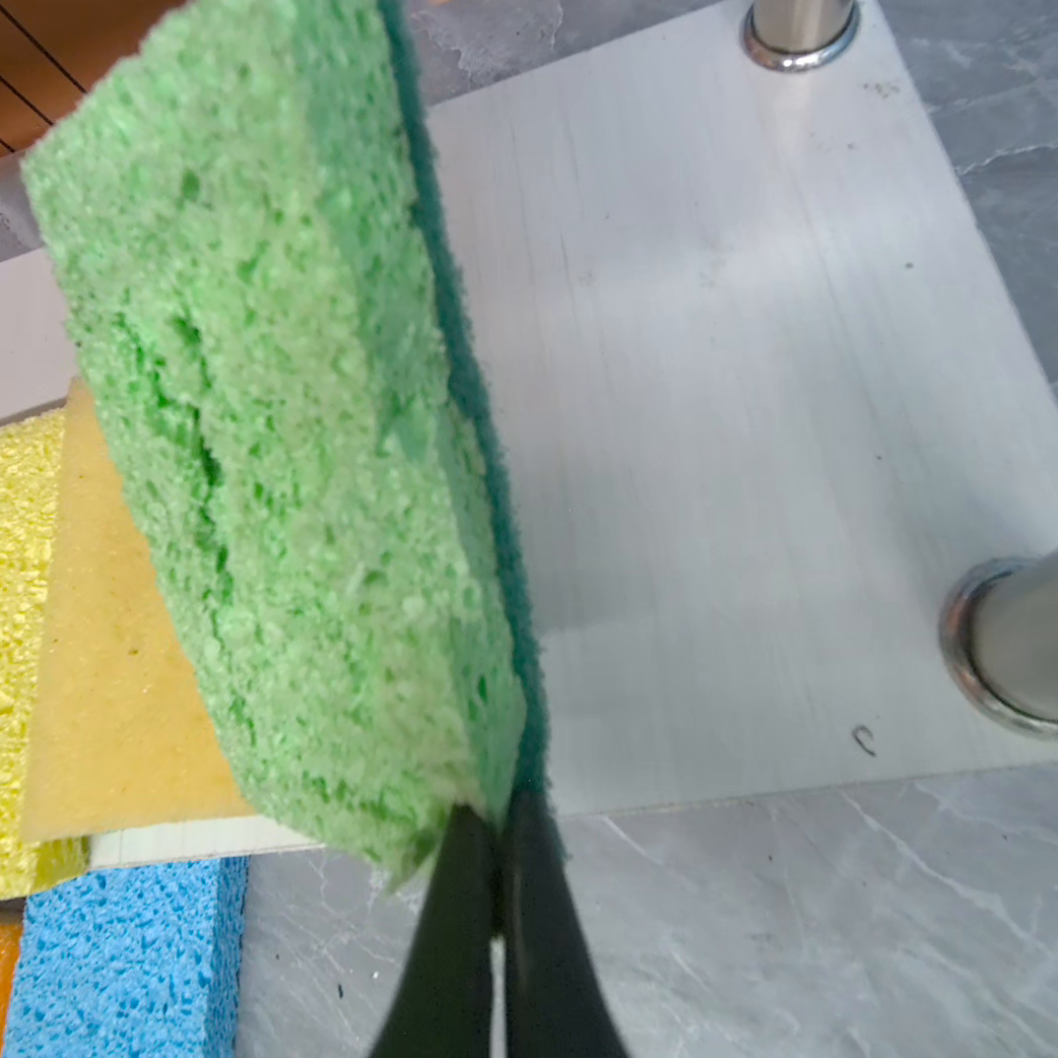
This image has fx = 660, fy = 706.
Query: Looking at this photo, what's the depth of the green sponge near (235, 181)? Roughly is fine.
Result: Approximately 3 inches.
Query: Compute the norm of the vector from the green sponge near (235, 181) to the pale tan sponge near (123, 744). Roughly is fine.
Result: Close to 5 inches.
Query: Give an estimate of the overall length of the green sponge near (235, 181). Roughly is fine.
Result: Best guess, 4 inches.
